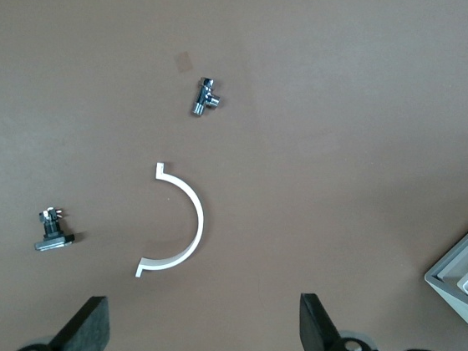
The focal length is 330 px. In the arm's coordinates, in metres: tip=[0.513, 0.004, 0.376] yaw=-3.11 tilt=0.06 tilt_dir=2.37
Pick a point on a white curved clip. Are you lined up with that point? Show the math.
White curved clip: at (146, 263)
Where the gripper would land: (211, 188)
Error right in the picture: about -0.111 m
Error up in the picture: about -0.123 m
Picture right, in the arm's axes = (cos(yaw), sin(yaw)) = (cos(-3.11), sin(-3.11)) = (-1.000, -0.032)
Picture up, in the arm's axes = (-sin(yaw), cos(yaw)) = (0.032, -1.000)
Move = error right * picture right + error up * picture up = -0.111 * (-1.000, -0.032) + (-0.123) * (0.032, -1.000) = (0.107, 0.127) m
Goal = tip + move = (0.513, 0.004) + (0.107, 0.127) = (0.620, 0.131) m
Length of the move = sqrt(0.107^2 + 0.127^2) = 0.166 m
Lined up (within 0.02 m)? 0.166 >= 0.02, so no
